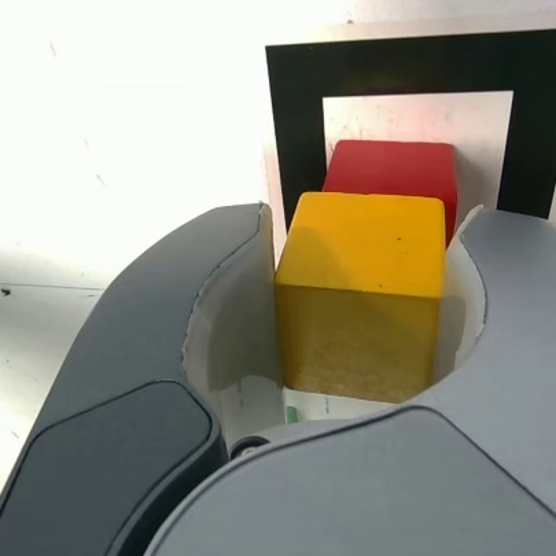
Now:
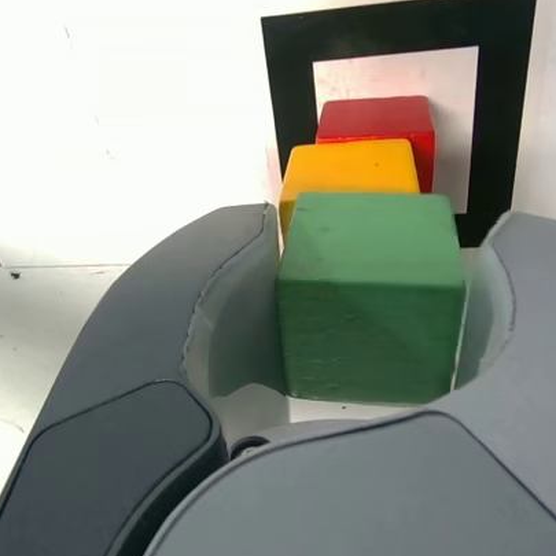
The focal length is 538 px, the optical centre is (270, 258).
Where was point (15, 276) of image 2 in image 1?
[6, 292]
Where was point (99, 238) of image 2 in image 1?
[91, 262]
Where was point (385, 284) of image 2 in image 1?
moved
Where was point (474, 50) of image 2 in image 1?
[508, 95]
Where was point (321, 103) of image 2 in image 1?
[331, 143]
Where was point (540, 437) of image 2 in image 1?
on the gripper
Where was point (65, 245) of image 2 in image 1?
[55, 266]
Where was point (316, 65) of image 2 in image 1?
[326, 101]
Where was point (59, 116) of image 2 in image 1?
[47, 137]
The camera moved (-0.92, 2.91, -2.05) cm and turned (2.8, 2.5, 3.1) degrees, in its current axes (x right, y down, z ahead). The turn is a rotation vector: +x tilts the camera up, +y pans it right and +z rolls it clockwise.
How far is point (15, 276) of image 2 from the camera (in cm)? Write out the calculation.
Match in image 1: (6, 292)
Lens distortion: small
With the camera's turn undone = (6, 292) rotated by (-2.8, -2.5, -3.1) degrees = (-22, 335)
Shift in y = 335 - 276 = 59 px
Pixels from centre = 335 - 258 = 77 px
Depth = (focal length · move down - pixels from centre · move ahead) / shift = (538 · 2.91 - 77 · (-2.05)) / 59 = (1565.58 - (-157.85)) / 59 = 1723.43 / 59 = 29.2 cm
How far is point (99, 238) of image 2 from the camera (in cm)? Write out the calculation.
Match in image 1: (91, 262)
Lens distortion: small
With the camera's turn undone = (91, 262) rotated by (-2.8, -2.5, -3.1) degrees = (65, 299)
Shift in y = 299 - 238 = 61 px
Pixels from centre = 299 - 258 = 41 px
Depth = (focal length · move down - pixels from centre · move ahead) / shift = (538 · 2.91 - 41 · (-2.05)) / 61 = (1565.58 - (-84.05)) / 61 = 1649.63 / 61 = 27.0 cm
